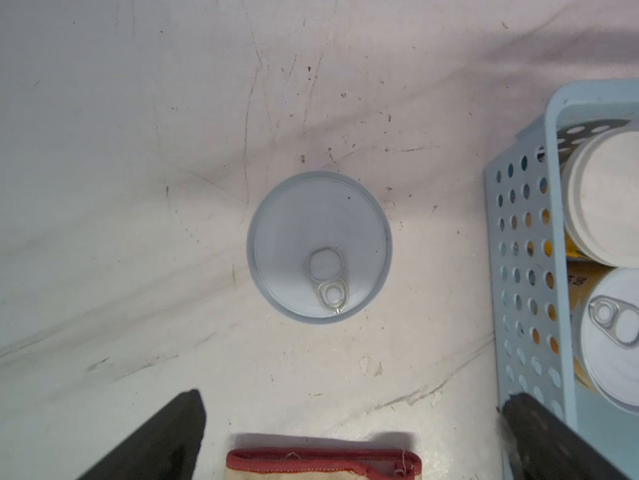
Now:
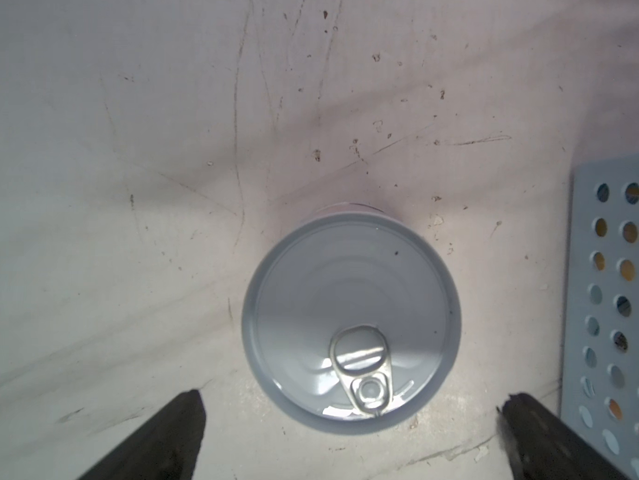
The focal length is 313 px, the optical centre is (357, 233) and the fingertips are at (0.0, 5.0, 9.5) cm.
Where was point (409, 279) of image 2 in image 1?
[357, 215]
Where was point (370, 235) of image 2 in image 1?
[330, 186]
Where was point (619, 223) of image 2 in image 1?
[507, 193]
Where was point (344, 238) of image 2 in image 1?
[315, 188]
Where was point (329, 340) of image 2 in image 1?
[304, 258]
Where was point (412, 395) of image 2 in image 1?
[362, 298]
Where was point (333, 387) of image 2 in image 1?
[308, 292]
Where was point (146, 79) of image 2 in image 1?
[186, 109]
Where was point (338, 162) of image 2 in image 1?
[317, 163]
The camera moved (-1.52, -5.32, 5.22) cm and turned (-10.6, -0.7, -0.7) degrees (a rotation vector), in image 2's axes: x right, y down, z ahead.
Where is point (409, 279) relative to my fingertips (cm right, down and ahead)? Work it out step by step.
Match in image 1: (357, 215)
Lens distortion: small
With the camera's turn undone = (357, 215) rotated by (10.6, 0.7, 0.7) degrees = (361, 156)
Disparity in y = 156 - 279 = -123 px
Pixels from centre = 156 - 233 = -77 px
Depth = (focal length × move down - pixels from centre × move ahead) / disparity = (313 × (-5.32) - (-77) × 5.22) / (-123) = (-1665.16 - (-401.94)) / (-123) = -1263.22 / (-123) = 10.3 cm
Right of the camera = (x - centre x) × depth / focal length = (409 - 357) × 10.3 / 313 = 1.7 cm
Down from the camera = (y - centre y) × depth / focal length = (279 - 233) × 10.3 / 313 = 1.5 cm
From the fingertips = (right, down, depth) - fingertips = (1.7, 1.5, 10.3) - (0.0, 5.0, 9.5) = (1.7, -3.5, 0.8) cm
Would closing now pinch that exact spot? no
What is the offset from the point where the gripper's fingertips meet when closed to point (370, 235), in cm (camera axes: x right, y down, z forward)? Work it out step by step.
Match in image 1: (330, 186)
Lens distortion: small
With the camera's turn undone = (330, 186) rotated by (10.6, 0.7, 0.7) degrees = (334, 124)
Disparity in y = 124 - 235 = -111 px
Pixels from centre = 124 - 233 = -109 px
Depth = (focal length × move down - pixels from centre × move ahead) / disparity = (313 × (-5.32) - (-109) × 5.22) / (-111) = (-1665.16 - (-568.98)) / (-111) = -1096.18 / (-111) = 9.9 cm
Right of the camera = (x - centre x) × depth / focal length = (370 - 357) × 9.9 / 313 = 0.4 cm
Down from the camera = (y - centre y) × depth / focal length = (235 - 233) × 9.9 / 313 = 0.1 cm
From the fingertips = (right, down, depth) - fingertips = (0.4, 0.1, 9.9) - (0.0, 5.0, 9.5) = (0.4, -4.9, 0.4) cm
Would closing now pinch that exact spot? no
